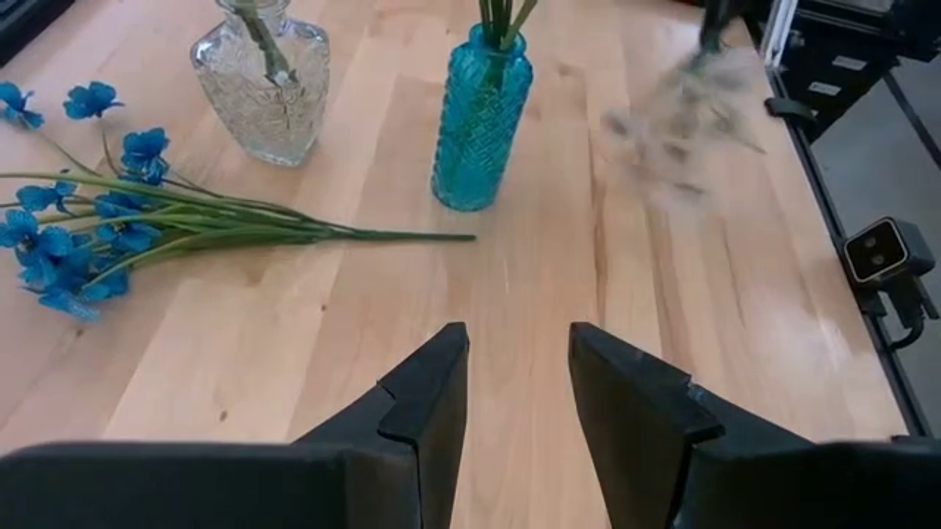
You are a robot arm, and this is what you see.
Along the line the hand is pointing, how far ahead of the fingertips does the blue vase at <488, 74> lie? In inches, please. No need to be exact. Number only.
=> 9
